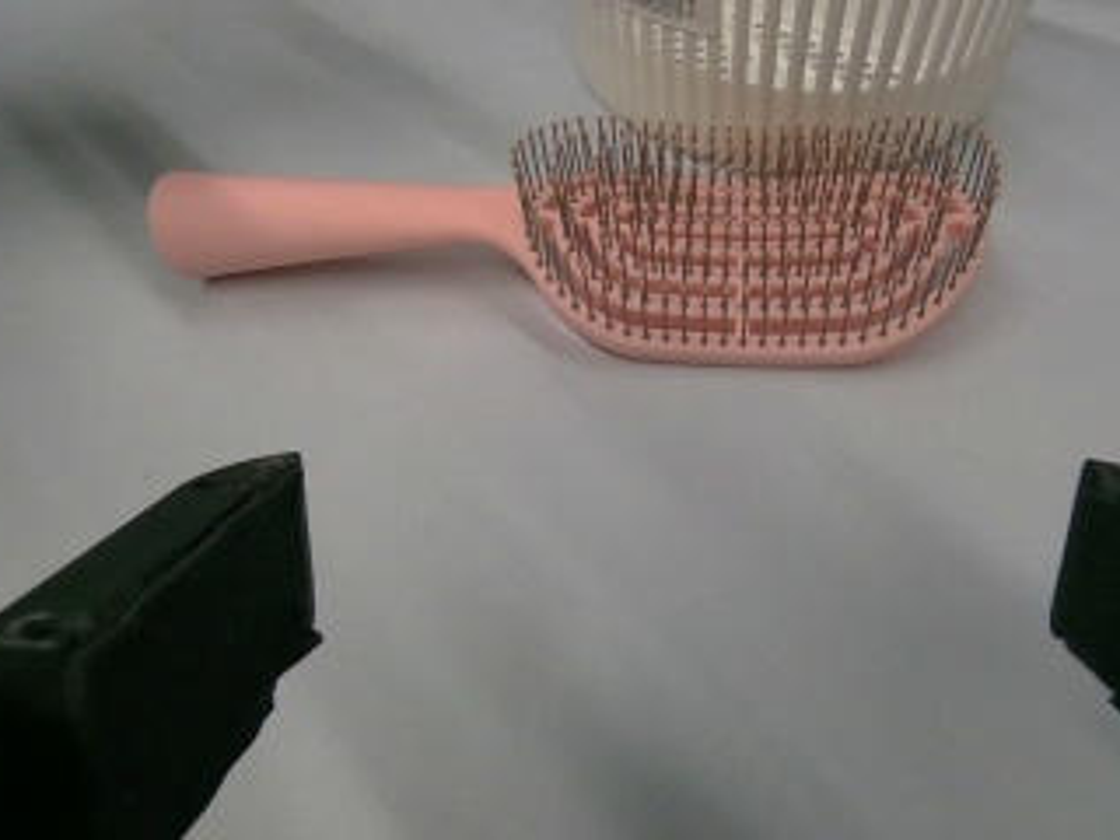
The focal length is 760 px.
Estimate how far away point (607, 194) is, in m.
0.210
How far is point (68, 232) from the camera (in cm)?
25.4
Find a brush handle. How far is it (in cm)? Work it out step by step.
Position in the image: (236, 222)
Edges: (152, 224), (519, 224)
Apparent span = 519 - 152 = 367 px
True span ≈ 10.3 cm
Depth = focal length × true span / apparent span = 760 × 10.3 / 367 = 21.3 cm
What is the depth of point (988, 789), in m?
0.131
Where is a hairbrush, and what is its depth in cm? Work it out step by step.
Position in the image: (736, 246)
Edges: (151, 234), (984, 243)
Apparent span = √((984 - 151)² + (243 - 234)²) = 833 px
True span ≈ 22.1 cm
Depth = focal length × true span / apparent span = 760 × 22.1 / 833 = 20.2 cm
